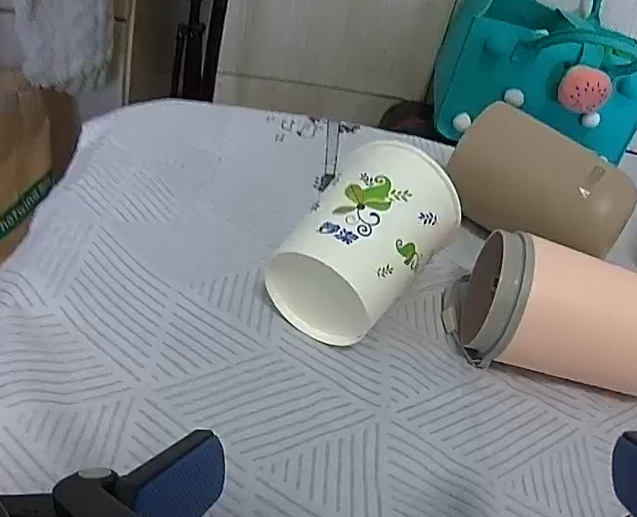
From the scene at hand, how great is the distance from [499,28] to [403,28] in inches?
8.72

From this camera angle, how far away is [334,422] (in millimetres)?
244

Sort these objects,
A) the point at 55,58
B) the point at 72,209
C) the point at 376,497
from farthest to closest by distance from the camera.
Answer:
1. the point at 55,58
2. the point at 72,209
3. the point at 376,497

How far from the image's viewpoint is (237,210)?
34.3 cm

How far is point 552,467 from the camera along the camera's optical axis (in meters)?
0.24

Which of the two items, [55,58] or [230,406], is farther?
[55,58]

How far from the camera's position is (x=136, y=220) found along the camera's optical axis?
0.32m

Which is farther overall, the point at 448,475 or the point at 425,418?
the point at 425,418

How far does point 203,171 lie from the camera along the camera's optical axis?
1.200 ft

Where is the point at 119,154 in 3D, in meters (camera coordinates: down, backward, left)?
(-0.064, -0.359, 0.124)

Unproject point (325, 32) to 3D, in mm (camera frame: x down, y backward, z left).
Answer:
(-353, -905, -2)

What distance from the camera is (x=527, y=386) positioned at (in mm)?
279

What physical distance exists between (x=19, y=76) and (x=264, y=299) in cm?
85.5

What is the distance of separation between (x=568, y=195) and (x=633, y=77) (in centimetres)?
55.8

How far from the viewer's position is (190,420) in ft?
0.76

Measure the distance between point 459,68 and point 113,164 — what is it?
1.810 ft

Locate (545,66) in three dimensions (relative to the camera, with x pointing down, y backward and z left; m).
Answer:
(-0.263, -0.746, -0.295)

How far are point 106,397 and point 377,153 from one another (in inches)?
6.49

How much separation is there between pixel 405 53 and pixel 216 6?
0.31 meters

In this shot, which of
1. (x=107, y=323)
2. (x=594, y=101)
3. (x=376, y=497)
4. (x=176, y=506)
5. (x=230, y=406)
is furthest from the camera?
(x=594, y=101)

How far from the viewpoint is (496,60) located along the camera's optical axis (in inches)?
29.28

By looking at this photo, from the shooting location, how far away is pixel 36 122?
932 mm

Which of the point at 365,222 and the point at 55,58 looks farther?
the point at 55,58
